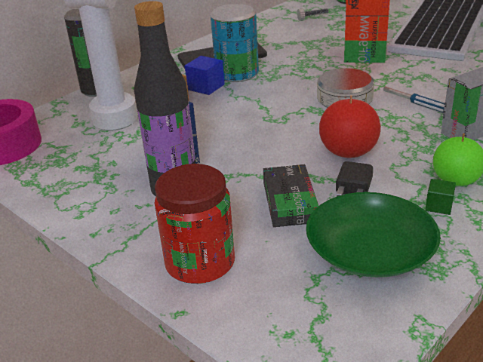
| distance between point (176, 10) and the bowl near (373, 234) (centimetres) | 72.8 |
| depth at the screwdriver near (419, 99) (centimetres) | 91.0 |
| distance camera to point (211, 51) (centimetres) | 112.0 |
| point (69, 16) distance from viewpoint (centimetres) | 94.0 |
| the cube near (204, 75) minus the bowl near (373, 234) depth (centimetres) | 29.9 |
| range to point (186, 198) (centimetres) | 57.3 |
